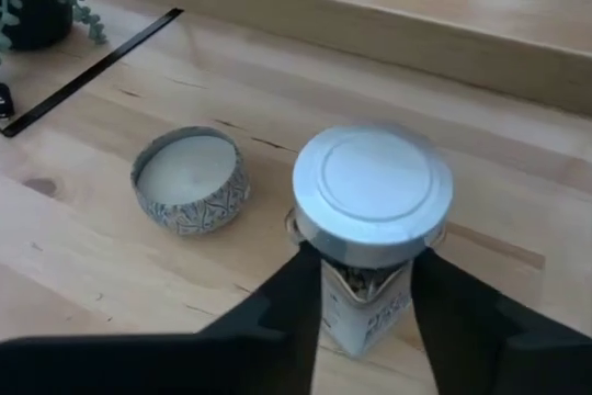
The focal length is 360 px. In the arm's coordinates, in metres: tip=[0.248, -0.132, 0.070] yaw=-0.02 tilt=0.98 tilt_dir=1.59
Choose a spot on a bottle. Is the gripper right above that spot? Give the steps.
Bottle: at (368, 221)
Going straight down, the gripper lands at: (369, 259)
Offset right in the image ≈ 0.000 m
Offset up in the image ≈ -0.002 m
Image right, in the arm's axes = (cos(yaw), sin(yaw)) = (cos(-0.02), sin(-0.02)) = (1.000, -0.020)
Image up, in the arm's axes = (-sin(yaw), cos(yaw)) = (0.020, 1.000)
Move = offset right * image right + offset up * image up = 0.000 * (1.000, -0.020) + (-0.002) * (0.020, 1.000) = (0.000, -0.002) m
Target = tip + move = (0.248, -0.132) + (0.000, -0.002) = (0.248, -0.134) m
Length of the move = sqrt(0.000^2 + (-0.002)^2) = 0.002 m
Lined up (within 0.02 m)? 0.002 < 0.02, so yes
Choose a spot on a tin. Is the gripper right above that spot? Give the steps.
Tin: at (189, 178)
Going straight down, the gripper lands at: (369, 259)
Offset right in the image ≈ -0.093 m
Offset up in the image ≈ 0.073 m
Image right, in the arm's axes = (cos(yaw), sin(yaw)) = (cos(-0.02), sin(-0.02)) = (1.000, -0.020)
Image up, in the arm's axes = (-sin(yaw), cos(yaw)) = (0.020, 1.000)
Move = offset right * image right + offset up * image up = -0.093 * (1.000, -0.020) + 0.073 * (0.020, 1.000) = (-0.092, 0.075) m
Target = tip + move = (0.248, -0.132) + (-0.092, 0.075) = (0.156, -0.057) m
Length of the move = sqrt((-0.092)^2 + 0.075^2) = 0.119 m
Lined up (within 0.02 m)? 0.119 >= 0.02, so no
